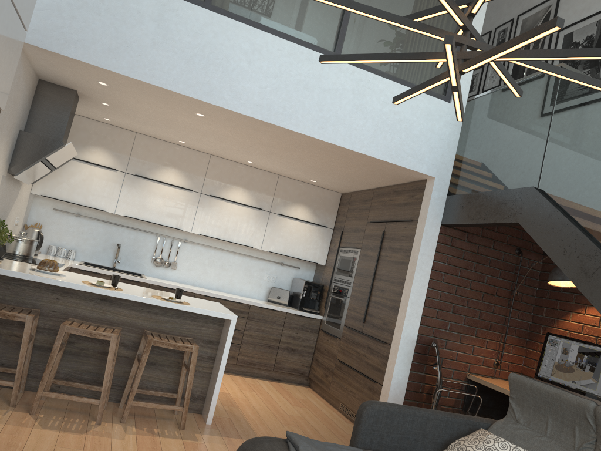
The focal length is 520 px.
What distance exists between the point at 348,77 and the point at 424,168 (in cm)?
105

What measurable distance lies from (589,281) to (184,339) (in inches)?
111

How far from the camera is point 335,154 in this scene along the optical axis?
4692 millimetres

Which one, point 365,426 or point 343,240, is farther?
point 343,240

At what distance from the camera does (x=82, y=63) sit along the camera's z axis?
3.77 m

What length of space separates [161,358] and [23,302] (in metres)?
1.09

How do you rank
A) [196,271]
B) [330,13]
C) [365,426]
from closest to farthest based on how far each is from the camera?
1. [365,426]
2. [330,13]
3. [196,271]

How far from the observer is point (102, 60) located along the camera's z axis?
377 centimetres

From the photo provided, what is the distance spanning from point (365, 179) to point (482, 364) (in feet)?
7.00

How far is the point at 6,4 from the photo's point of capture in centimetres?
205

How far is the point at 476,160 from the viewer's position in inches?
177

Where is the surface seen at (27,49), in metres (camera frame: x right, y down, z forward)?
(-1.97, -1.27, 3.76)

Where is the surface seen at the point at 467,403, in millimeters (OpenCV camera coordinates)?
(1521, 1617, 4740)

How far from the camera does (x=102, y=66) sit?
12.4ft

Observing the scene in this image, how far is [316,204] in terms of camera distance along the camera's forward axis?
21.4 feet

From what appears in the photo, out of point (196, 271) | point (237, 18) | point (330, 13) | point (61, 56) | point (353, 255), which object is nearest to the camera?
point (61, 56)

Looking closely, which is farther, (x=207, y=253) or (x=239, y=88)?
(x=207, y=253)

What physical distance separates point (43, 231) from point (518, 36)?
561 cm

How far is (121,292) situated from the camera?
3.80 m

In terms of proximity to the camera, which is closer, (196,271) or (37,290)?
(37,290)

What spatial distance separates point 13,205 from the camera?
4.85 meters

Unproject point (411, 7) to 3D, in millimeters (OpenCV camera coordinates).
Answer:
(993, -1952, 4672)

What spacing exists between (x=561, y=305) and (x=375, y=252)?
179 cm
